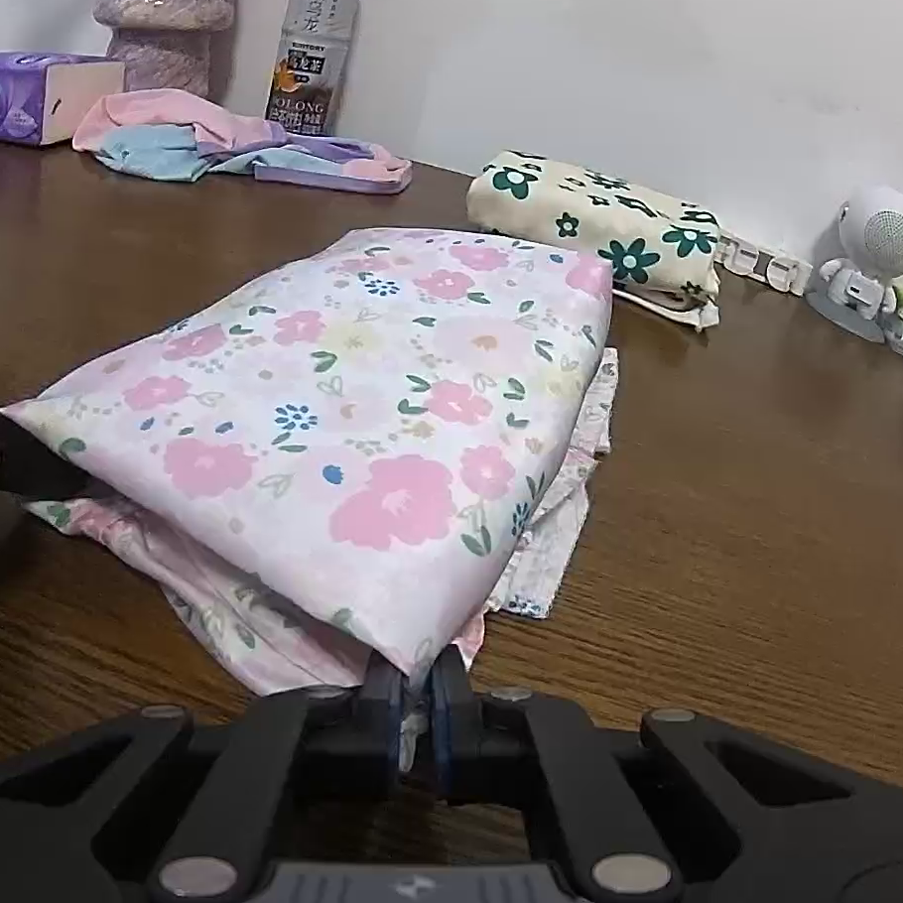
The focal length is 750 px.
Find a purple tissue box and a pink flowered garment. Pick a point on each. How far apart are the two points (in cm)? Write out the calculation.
Purple tissue box: pixel (36, 99), depth ≈ 45.7 cm
Pink flowered garment: pixel (328, 461), depth ≈ 15.1 cm
Gap in the image plane ≈ 39.7 cm
Depth gap = 45.7 - 15.1 = 30.6 cm
Distance = √(gap in the image plane² + depth gap²) = √(39.7² + 30.6²) = 50.1 cm
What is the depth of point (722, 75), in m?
0.551
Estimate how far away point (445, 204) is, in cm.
53.6
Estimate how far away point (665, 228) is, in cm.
41.8
